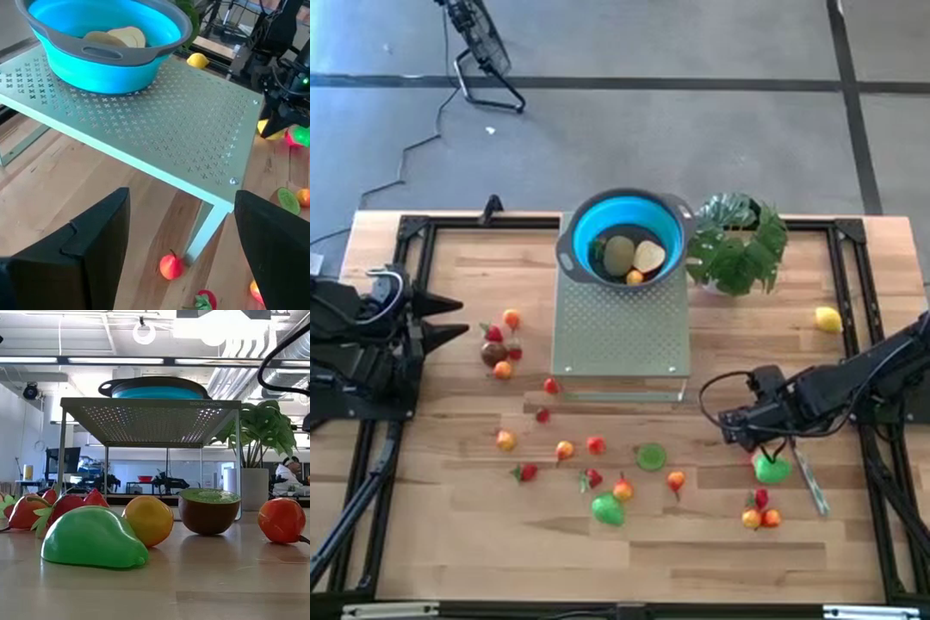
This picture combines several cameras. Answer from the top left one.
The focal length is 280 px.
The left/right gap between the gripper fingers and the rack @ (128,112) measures 4cm left.
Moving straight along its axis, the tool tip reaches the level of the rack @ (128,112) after 23cm.
